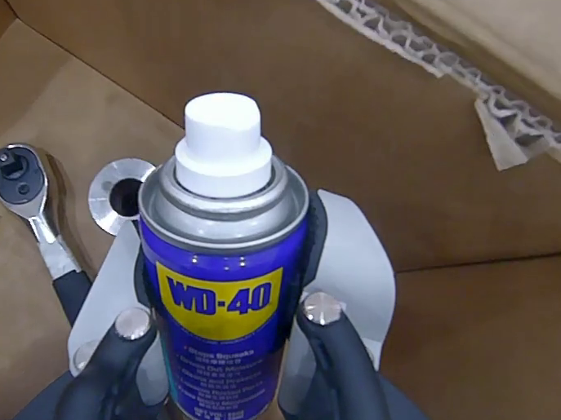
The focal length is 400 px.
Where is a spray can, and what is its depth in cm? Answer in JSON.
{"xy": [223, 210], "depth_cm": 8.3}
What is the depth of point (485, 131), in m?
0.093
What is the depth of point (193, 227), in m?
0.084
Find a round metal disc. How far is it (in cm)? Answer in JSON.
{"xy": [125, 169], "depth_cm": 20.5}
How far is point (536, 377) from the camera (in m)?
0.110
